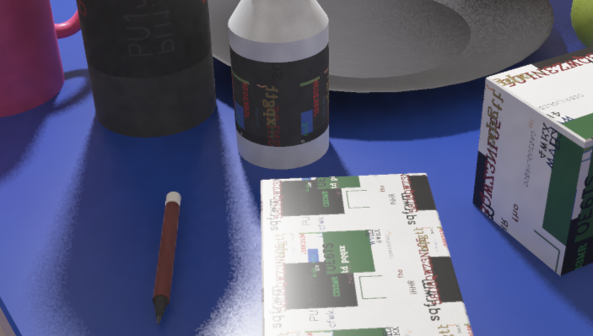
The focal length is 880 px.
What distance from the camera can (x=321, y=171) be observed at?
0.494 metres

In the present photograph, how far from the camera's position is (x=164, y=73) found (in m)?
0.509

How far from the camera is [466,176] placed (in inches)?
19.19

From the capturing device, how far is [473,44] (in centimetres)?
61.2

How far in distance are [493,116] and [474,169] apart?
0.071 meters

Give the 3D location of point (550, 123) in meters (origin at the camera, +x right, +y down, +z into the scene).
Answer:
(0.112, -0.020, 0.391)

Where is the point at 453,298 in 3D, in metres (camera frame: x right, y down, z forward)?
(0.051, 0.043, 0.288)

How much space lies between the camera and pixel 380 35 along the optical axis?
0.631 m

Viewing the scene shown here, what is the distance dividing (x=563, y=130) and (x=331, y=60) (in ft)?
0.793

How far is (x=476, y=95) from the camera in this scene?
56.2 centimetres

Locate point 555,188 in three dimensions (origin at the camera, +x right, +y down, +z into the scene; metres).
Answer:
(0.117, 0.009, 0.400)

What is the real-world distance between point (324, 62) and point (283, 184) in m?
0.148

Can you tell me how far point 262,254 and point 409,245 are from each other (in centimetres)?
5.2

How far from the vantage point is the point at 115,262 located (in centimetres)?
43.2

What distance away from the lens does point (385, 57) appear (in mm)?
601

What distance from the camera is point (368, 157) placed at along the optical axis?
50.6 centimetres
